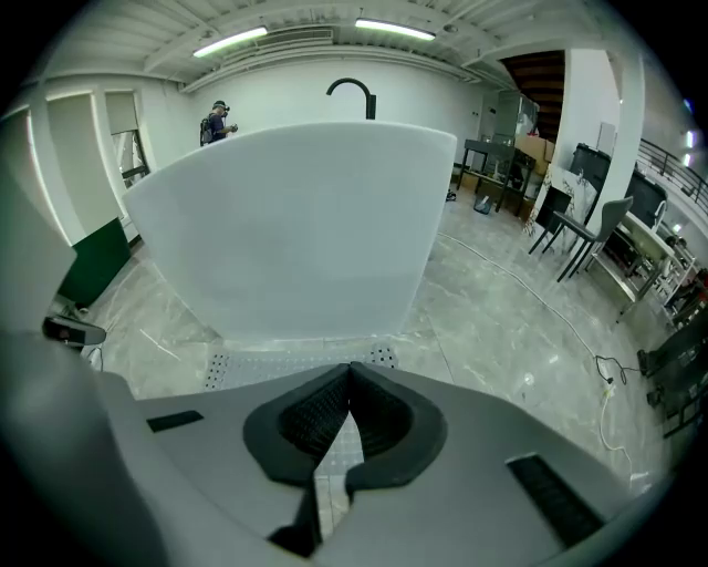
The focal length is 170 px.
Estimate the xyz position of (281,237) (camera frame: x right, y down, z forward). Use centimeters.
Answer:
(-12.5, -7.7, 28.4)

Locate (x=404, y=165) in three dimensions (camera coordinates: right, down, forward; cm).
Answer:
(8.0, -17.0, 21.3)

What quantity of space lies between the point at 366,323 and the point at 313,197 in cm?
38.8

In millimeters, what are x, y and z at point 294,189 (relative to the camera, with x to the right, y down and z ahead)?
(-85, -137, 229)

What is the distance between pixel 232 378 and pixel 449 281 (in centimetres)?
98.2

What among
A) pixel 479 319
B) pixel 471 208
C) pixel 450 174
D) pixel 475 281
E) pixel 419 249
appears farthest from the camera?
pixel 471 208

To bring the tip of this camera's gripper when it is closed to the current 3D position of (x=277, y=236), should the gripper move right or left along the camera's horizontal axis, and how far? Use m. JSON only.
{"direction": "left", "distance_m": 0.125}

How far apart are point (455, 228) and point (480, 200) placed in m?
0.936

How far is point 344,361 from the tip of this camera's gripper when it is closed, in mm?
436

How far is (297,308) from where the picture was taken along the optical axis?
429 mm

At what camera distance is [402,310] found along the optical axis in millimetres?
470

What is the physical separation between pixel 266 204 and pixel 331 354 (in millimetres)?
461

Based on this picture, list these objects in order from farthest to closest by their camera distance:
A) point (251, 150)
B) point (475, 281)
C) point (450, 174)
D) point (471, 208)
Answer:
1. point (471, 208)
2. point (475, 281)
3. point (450, 174)
4. point (251, 150)

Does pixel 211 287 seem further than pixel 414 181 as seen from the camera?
Yes

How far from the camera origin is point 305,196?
23.8 centimetres

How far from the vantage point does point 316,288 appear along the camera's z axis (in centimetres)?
38.2

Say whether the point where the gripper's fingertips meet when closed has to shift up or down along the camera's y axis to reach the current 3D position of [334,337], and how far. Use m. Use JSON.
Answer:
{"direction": "down", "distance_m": 0.142}

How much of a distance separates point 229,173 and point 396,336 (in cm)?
61.3

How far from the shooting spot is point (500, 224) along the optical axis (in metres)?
1.387

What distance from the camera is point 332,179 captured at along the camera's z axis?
0.224 meters

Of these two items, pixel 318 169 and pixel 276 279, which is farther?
pixel 276 279

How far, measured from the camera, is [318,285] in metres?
0.374

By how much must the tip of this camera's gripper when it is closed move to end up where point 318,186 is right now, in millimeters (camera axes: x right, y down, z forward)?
(-42, -193, 122)

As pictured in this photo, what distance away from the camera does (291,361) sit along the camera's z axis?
1.614 feet

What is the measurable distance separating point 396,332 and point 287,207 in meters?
0.506

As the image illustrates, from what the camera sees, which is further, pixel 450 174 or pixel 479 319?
pixel 479 319

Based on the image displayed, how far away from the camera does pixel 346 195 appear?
242 millimetres
